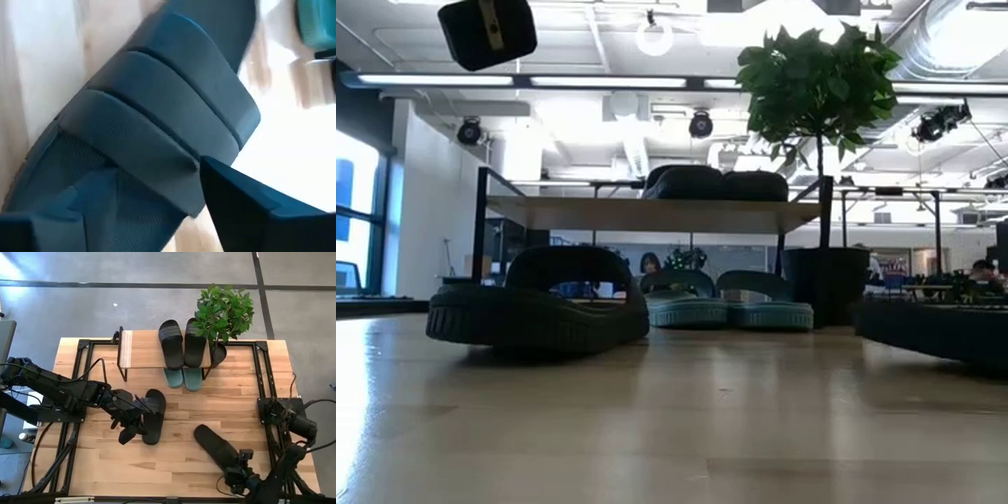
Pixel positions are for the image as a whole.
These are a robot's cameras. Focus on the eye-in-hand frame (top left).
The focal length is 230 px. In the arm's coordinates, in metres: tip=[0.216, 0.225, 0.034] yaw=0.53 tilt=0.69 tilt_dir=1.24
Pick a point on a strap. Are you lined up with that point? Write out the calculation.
Strap: pixel (194, 189)
Where the gripper would land if lowered vertically: (164, 165)
Error right in the picture ≈ 0.010 m
Error up in the picture ≈ -0.011 m
Picture right, in the arm's axes = (cos(yaw), sin(yaw)) = (cos(0.53), sin(0.53)) = (0.863, 0.506)
Picture up, in the arm's axes = (-sin(yaw), cos(yaw)) = (-0.506, 0.863)
Move = error right × picture right + error up × picture up = 0.010 × (0.863, 0.506) + (-0.011) × (-0.506, 0.863) = (0.014, -0.004) m
Goal = tip + move = (0.216, 0.225) + (0.014, -0.004) = (0.230, 0.221) m
Length of the move = √(0.014² + (-0.004)²) = 0.015 m
Lined up (within 0.02 m)? 0.015 < 0.02, so yes
